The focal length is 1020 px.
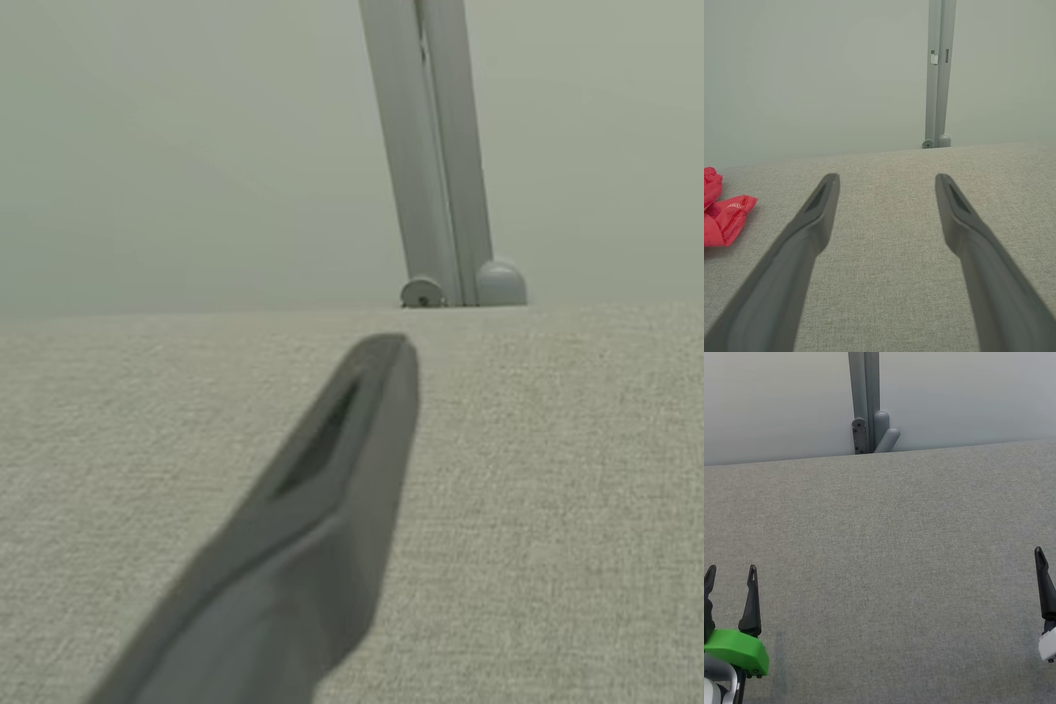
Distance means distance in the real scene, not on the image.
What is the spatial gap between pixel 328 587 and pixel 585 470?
271 millimetres

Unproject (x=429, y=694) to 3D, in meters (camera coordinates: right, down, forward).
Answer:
(0.021, 0.091, 0.276)

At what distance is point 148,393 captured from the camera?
0.454m

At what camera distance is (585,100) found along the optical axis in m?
0.725

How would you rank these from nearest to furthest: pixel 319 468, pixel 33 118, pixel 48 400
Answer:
pixel 319 468
pixel 48 400
pixel 33 118

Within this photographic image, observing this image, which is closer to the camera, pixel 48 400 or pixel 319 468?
pixel 319 468

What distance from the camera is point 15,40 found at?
818 millimetres

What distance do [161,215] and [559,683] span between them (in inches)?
25.86

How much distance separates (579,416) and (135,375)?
0.663 feet

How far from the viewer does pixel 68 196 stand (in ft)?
2.869

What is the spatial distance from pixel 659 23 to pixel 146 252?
0.453 m

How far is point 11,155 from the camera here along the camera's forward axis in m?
0.871

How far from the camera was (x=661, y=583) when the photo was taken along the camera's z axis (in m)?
0.291

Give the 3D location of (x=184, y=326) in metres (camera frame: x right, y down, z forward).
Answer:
(-0.078, -0.013, 0.519)

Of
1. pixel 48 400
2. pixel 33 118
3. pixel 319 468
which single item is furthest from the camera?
pixel 33 118

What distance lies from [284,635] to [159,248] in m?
0.815

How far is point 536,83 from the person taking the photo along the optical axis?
73.0 centimetres

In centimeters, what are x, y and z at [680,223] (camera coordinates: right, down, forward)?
(25.1, -9.8, 75.1)

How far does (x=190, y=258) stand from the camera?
87.4cm

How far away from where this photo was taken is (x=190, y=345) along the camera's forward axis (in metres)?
0.496

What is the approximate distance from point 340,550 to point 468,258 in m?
0.742
